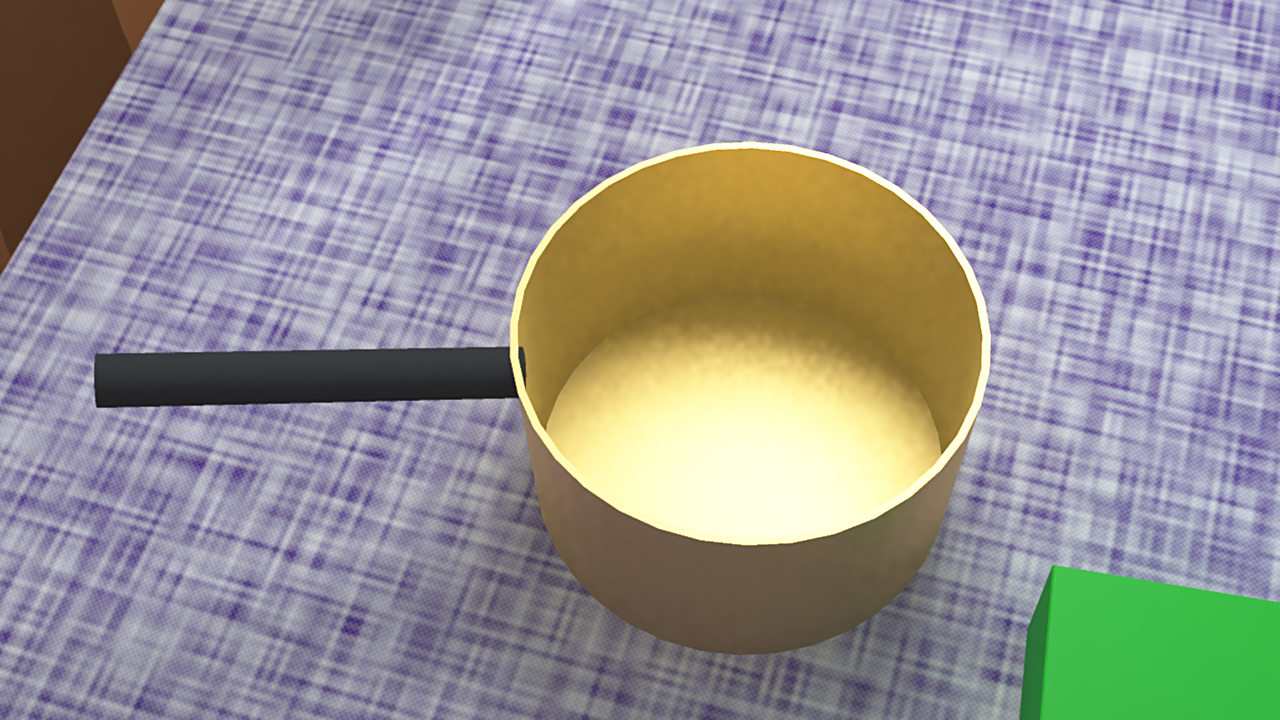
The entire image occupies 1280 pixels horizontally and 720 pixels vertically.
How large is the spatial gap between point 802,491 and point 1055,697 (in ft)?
0.551

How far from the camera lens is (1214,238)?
0.916 meters

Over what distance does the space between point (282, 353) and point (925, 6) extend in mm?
450

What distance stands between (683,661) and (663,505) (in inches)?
3.00

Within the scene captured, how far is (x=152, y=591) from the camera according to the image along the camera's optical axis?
822 mm

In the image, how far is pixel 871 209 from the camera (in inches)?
31.95

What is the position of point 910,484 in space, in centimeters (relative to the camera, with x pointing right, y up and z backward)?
(12.6, -5.8, -84.0)

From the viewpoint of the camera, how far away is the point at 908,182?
0.939m

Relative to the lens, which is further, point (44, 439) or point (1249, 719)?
point (44, 439)

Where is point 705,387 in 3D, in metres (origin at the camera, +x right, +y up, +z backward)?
(0.032, -0.013, -0.870)

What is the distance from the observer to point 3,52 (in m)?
1.458

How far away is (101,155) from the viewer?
0.959 meters

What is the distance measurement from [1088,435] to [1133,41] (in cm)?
25.4

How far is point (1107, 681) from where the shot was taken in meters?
0.720

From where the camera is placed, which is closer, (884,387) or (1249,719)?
(1249,719)

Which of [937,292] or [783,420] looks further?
[783,420]

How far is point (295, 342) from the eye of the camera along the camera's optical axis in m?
0.893
